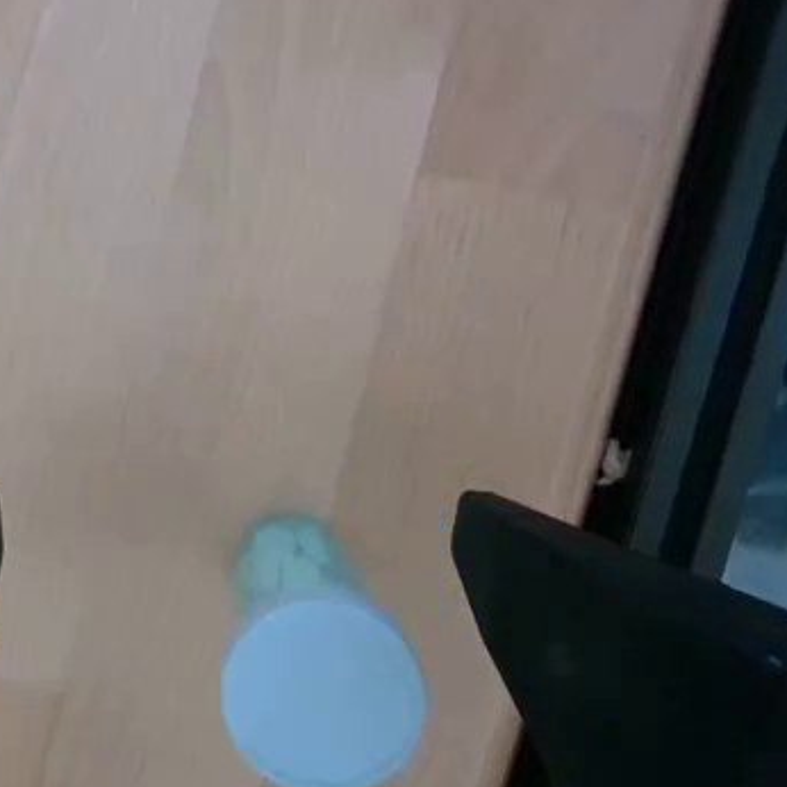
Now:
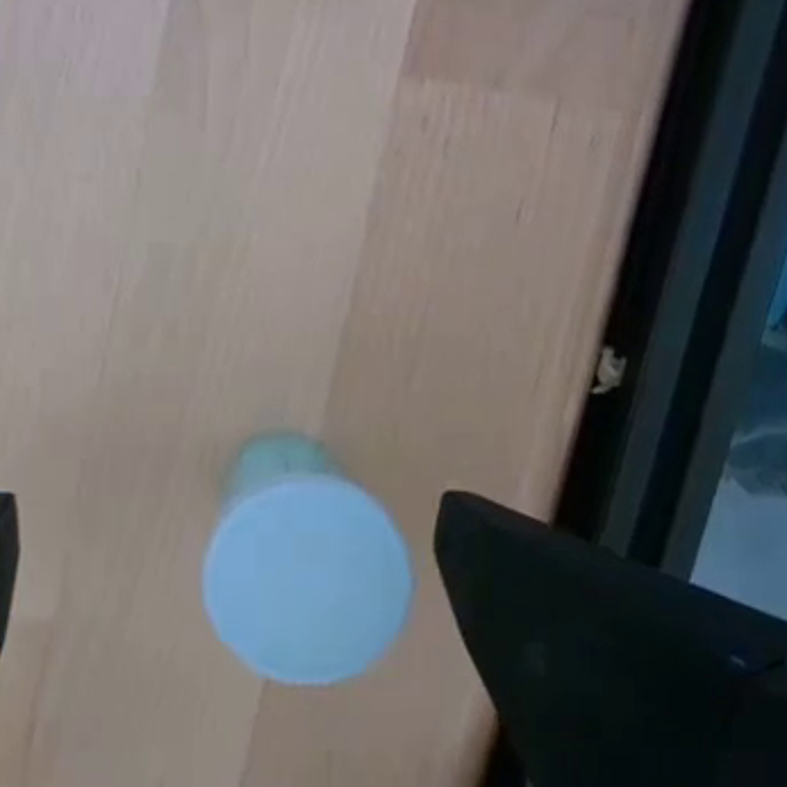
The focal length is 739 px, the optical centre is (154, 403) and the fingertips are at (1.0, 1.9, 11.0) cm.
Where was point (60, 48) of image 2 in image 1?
[88, 131]
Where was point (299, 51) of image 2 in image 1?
[320, 144]
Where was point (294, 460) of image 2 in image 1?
[305, 547]
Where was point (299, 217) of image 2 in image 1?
[316, 301]
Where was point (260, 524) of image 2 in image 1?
[277, 638]
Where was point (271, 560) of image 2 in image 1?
[288, 676]
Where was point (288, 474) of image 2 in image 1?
[299, 570]
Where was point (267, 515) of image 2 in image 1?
[283, 630]
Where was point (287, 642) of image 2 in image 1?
[303, 751]
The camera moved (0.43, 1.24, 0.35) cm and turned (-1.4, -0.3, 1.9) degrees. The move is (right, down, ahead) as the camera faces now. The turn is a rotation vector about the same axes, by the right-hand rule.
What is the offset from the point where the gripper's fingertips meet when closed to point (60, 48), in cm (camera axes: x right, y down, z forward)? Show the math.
In image 1: (88, 131)
Lens distortion: small
With the camera's turn undone = (88, 131) rotated by (1.4, 0.3, -1.9) degrees = (82, 113)
Disparity in y = 113 - 48 = 65 px
Pixels from centre = 113 - 403 = -290 px
Depth = (focal length · move down - pixels from centre · move ahead) / disparity = (739 · 1.24 - (-290) · 0.35) / 65 = (916.36 - (-101.5)) / 65 = 1017.86 / 65 = 15.7 cm
Right of the camera = (x - centre x) · depth / focal length = (60 - 154) · 15.7 / 739 = -2.0 cm
Down from the camera = (y - centre y) · depth / focal length = (48 - 403) · 15.7 / 739 = -7.5 cm
From the fingertips = (right, down, depth) - fingertips = (-2.0, -7.5, 15.7) - (1.0, 1.9, 11.0) = (-3.0, -9.4, 4.7) cm
If I closed now, would that point be between the fingertips? no
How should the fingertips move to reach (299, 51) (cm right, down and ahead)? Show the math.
In image 1: (320, 144)
Lens distortion: small
With the camera's turn undone = (320, 144) rotated by (1.4, 0.3, -1.9) degrees = (317, 118)
Disparity in y = 118 - 51 = 67 px
Pixels from centre = 118 - 403 = -285 px
Depth = (focal length · move down - pixels from centre · move ahead) / disparity = (739 · 1.24 - (-285) · 0.35) / 67 = (916.36 - (-99.75)) / 67 = 1016.11 / 67 = 15.2 cm
Right of the camera = (x - centre x) · depth / focal length = (299 - 154) · 15.2 / 739 = 3.0 cm
Down from the camera = (y - centre y) · depth / focal length = (51 - 403) · 15.2 / 739 = -7.2 cm
From the fingertips = (right, down, depth) - fingertips = (3.0, -7.2, 15.2) - (1.0, 1.9, 11.0) = (2.0, -9.1, 4.2) cm
If I closed now, would that point be between the fingertips? no
